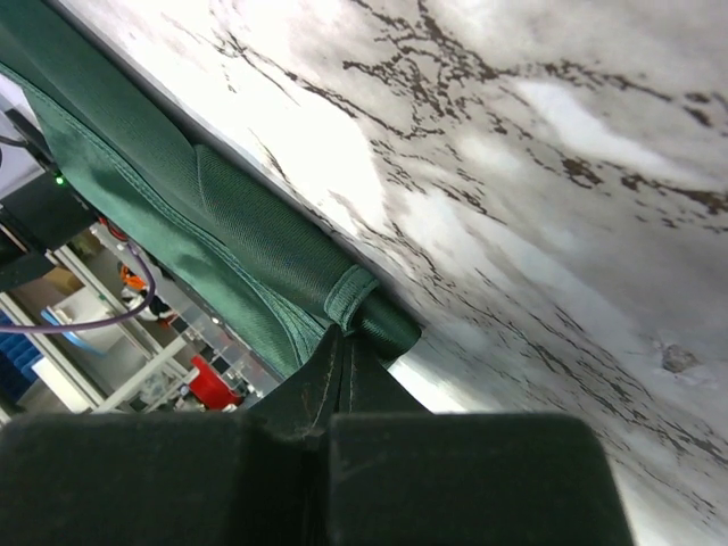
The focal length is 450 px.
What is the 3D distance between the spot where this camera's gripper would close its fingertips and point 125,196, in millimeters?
166

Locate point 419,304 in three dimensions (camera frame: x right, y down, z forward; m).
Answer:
(0.013, 0.007, 0.111)

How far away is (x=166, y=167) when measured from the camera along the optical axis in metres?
0.133

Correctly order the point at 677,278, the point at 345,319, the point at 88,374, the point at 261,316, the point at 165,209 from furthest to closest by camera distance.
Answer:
the point at 88,374
the point at 261,316
the point at 165,209
the point at 345,319
the point at 677,278

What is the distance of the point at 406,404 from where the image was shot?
0.272ft

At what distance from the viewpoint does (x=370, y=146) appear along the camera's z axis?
8.0cm

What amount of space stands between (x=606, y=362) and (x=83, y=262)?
264.1cm

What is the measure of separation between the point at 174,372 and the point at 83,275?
652 mm

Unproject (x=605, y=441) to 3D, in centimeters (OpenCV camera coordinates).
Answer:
(5.2, 3.6, 9.6)

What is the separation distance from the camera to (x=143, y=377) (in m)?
2.027

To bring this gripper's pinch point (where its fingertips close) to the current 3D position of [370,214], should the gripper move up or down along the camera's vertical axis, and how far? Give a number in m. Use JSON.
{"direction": "up", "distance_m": 0.033}

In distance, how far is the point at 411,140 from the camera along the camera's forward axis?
0.071 metres

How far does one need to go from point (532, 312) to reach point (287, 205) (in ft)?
0.238

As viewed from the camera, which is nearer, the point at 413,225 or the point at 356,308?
the point at 413,225

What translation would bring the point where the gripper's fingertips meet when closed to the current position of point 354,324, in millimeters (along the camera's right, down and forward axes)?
(3, -6, -27)

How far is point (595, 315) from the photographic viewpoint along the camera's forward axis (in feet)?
0.231

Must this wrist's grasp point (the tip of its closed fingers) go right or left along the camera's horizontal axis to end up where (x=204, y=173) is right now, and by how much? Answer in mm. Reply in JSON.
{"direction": "left", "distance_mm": 40}

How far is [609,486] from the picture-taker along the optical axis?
0.031m

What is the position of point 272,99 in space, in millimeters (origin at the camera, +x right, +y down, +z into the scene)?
(-19, -36, 91)

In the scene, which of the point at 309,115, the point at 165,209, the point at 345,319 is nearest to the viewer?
the point at 309,115

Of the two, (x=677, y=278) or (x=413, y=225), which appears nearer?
(x=677, y=278)

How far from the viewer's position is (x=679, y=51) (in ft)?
0.129

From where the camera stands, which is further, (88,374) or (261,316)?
(88,374)

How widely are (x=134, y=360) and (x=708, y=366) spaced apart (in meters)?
2.380

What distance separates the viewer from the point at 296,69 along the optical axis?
79 mm

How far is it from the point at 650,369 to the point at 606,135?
0.042 metres
